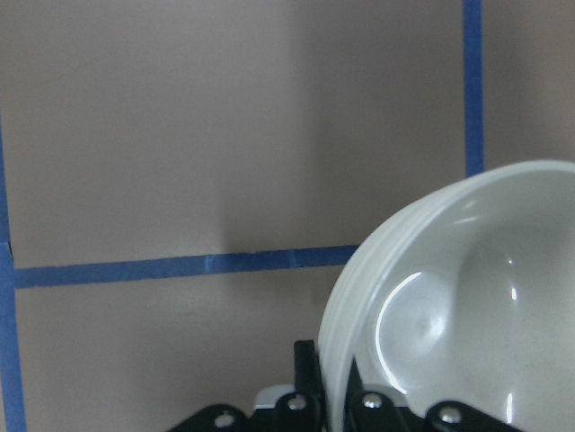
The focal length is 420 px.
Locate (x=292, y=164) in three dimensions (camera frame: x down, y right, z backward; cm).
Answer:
(-2.7, 0.1, -21.1)

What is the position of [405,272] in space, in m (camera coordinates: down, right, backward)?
(0.025, 0.054, -0.193)

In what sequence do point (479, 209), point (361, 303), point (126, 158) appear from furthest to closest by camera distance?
point (126, 158) > point (479, 209) > point (361, 303)

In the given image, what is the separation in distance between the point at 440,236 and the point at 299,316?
0.082m

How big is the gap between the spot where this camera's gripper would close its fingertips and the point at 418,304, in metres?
0.061

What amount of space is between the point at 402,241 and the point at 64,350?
0.178 metres

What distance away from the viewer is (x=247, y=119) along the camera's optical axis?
8.20 inches

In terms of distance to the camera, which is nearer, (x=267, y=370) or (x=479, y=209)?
(x=479, y=209)

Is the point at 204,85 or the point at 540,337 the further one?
the point at 204,85

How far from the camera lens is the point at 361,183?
8.44 inches

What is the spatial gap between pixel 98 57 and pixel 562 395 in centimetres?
25.8

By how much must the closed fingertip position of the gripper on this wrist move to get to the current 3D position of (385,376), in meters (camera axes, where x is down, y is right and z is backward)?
(0.015, 0.032, -0.031)

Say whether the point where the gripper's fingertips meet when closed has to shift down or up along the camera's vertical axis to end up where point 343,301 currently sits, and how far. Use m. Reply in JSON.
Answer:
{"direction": "up", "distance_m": 0.029}

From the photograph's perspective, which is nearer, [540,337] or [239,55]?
[540,337]

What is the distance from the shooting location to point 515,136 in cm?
21.8

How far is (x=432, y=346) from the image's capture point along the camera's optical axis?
195 millimetres

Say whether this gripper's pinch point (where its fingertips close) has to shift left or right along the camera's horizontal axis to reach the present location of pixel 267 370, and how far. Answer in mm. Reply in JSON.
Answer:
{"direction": "left", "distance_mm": 24}

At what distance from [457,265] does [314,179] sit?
3.13 inches

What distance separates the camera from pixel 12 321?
206 millimetres

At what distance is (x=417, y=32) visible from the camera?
0.696 feet

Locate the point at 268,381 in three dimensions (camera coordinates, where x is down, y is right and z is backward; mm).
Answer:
(85, -11, -217)

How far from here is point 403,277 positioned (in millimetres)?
193

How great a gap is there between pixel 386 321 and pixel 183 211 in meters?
0.112

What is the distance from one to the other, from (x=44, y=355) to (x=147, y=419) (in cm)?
6.1

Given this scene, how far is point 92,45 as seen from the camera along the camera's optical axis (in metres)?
0.201

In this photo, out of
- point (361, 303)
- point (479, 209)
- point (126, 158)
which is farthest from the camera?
point (126, 158)

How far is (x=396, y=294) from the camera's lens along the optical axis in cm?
19.3
